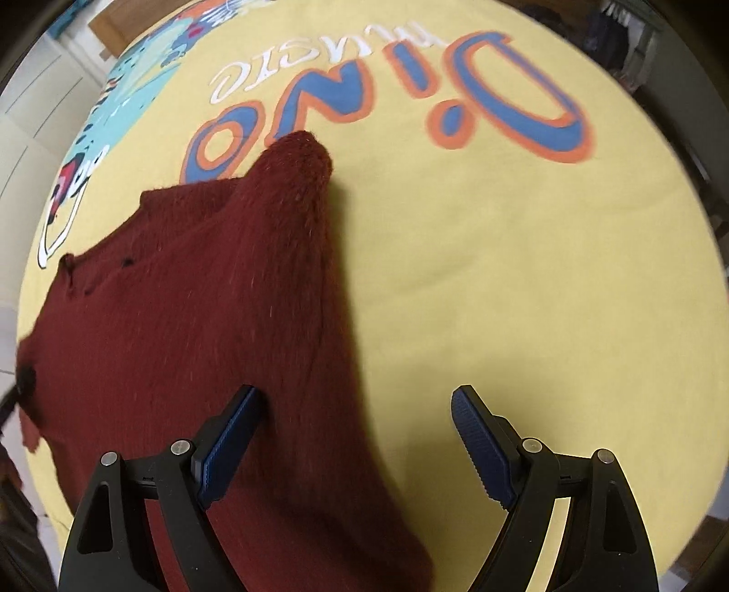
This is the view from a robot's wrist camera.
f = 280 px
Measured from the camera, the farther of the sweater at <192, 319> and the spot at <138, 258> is the spot at <138, 258>.
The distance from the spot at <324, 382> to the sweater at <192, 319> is 8.4 cm.
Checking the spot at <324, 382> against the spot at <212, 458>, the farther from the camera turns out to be the spot at <324, 382>.
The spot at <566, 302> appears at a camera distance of 12.2 cm.
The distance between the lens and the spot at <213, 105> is 21.2 cm.
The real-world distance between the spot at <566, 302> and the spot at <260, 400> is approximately 16.3 cm.
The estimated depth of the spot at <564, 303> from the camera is 12.2 cm.
